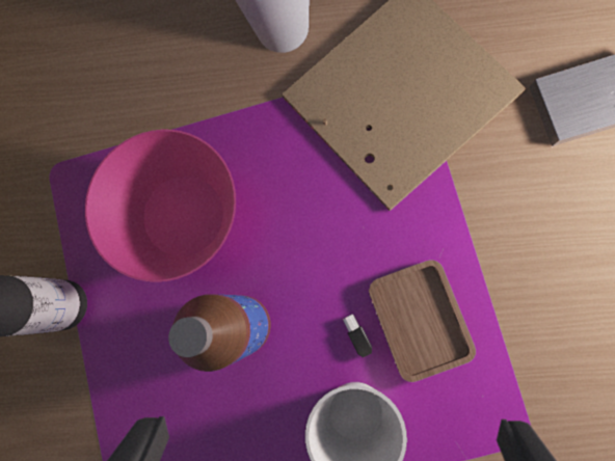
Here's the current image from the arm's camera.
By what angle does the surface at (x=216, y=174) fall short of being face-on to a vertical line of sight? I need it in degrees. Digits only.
63
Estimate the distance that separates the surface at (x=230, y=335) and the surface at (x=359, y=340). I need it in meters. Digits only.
0.157
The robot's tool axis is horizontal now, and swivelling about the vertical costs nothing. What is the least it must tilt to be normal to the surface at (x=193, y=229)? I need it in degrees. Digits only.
90
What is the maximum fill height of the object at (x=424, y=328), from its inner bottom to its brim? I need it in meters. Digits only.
0.008
